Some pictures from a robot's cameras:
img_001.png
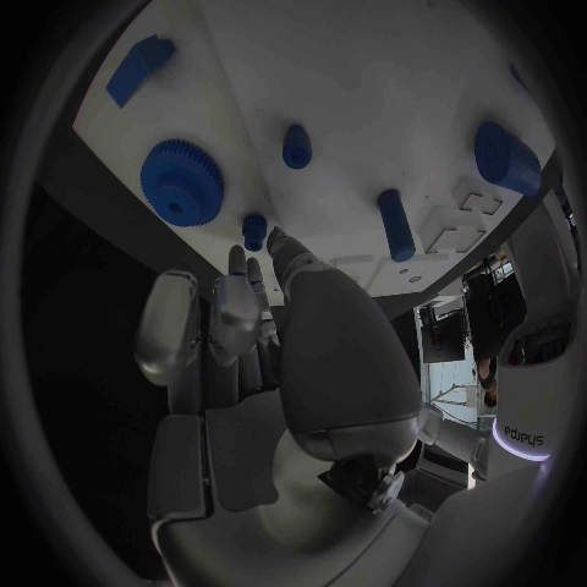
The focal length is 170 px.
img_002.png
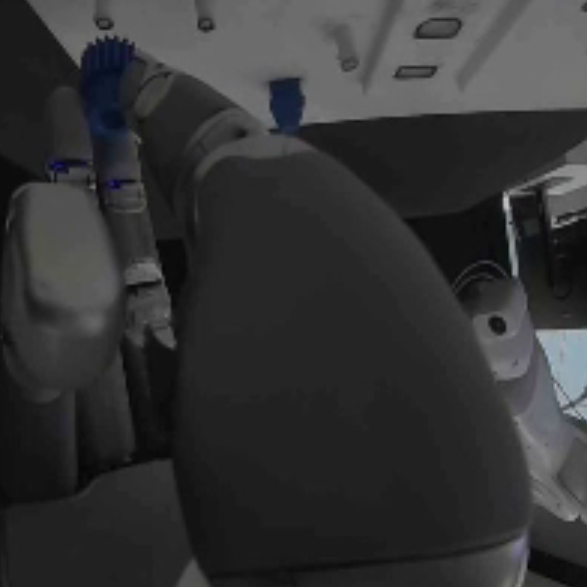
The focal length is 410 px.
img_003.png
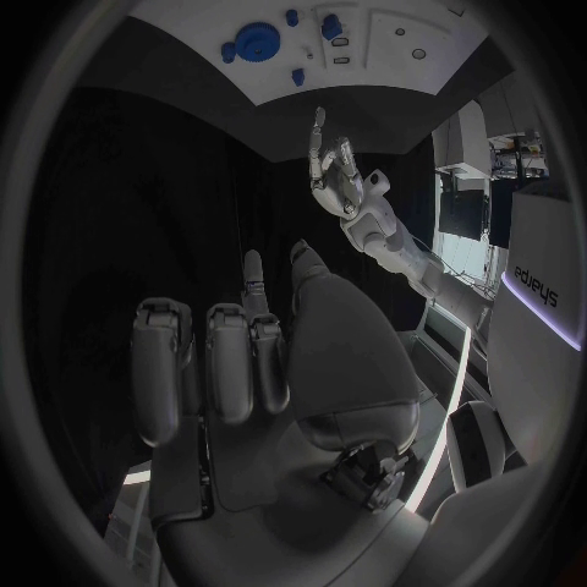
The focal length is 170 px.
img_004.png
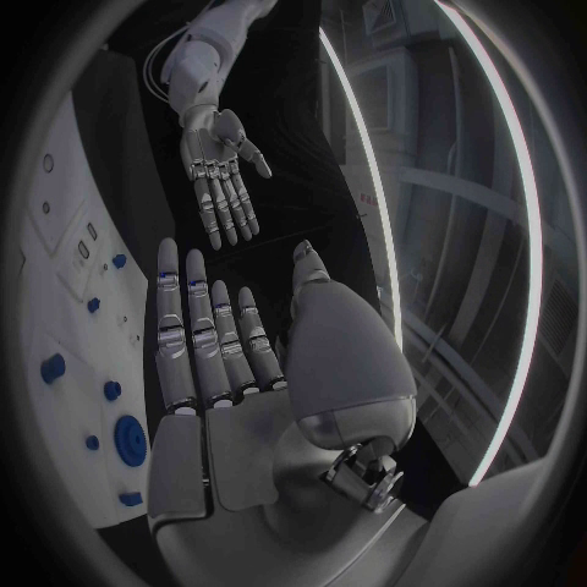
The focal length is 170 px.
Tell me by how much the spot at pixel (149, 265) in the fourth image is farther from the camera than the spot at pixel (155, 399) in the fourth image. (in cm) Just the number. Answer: 10.7
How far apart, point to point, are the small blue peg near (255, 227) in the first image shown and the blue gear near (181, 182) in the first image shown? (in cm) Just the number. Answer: 6.4
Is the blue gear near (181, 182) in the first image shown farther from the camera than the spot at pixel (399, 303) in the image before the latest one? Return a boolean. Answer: false
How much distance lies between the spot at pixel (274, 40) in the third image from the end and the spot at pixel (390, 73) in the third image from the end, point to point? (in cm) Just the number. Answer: 7.1
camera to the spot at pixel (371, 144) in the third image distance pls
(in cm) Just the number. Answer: 47.1
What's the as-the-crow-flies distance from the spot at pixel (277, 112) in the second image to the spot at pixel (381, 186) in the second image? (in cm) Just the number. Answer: 28.7
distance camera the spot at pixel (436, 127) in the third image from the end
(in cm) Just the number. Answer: 31.7
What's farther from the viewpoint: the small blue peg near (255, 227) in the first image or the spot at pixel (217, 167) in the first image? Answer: small blue peg near (255, 227) in the first image
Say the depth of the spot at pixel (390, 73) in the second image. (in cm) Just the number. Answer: 21.2
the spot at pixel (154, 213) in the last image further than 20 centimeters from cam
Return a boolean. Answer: true
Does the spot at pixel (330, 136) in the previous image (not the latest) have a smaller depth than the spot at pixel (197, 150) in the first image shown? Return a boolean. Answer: false
